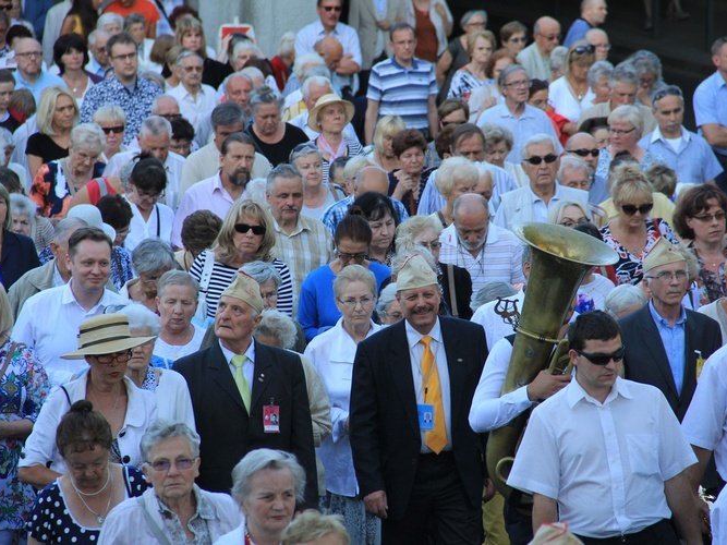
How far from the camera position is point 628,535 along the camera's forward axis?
41.9 ft

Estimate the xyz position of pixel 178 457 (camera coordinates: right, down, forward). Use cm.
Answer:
(-82, 81, 1229)

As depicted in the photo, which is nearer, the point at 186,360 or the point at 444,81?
the point at 186,360

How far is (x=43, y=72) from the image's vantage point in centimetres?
2955

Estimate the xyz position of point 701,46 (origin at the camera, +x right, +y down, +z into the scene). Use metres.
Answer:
(4.65, -3.12, 38.39)

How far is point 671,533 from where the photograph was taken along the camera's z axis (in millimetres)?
13048

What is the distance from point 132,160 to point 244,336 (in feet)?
28.8

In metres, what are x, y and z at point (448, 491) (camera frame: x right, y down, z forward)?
(0.46, 1.17, 14.94)

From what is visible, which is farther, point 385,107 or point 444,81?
point 444,81

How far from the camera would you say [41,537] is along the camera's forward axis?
1261 cm

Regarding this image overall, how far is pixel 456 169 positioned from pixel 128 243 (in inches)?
98.9

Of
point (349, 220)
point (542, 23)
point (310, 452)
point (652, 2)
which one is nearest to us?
point (310, 452)

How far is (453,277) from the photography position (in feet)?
59.6

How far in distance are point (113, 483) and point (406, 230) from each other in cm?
642

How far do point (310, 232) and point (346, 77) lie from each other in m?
12.8

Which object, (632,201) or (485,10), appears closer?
(632,201)

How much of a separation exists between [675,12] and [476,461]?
25.4 m

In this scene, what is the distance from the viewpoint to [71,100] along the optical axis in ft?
81.4

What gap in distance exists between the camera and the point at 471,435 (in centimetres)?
1492

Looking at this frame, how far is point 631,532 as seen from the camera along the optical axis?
41.9 ft

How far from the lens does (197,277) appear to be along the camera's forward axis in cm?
1854

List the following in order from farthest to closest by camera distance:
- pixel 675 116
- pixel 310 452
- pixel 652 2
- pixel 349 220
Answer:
pixel 652 2
pixel 675 116
pixel 349 220
pixel 310 452

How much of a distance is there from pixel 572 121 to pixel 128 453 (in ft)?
54.4
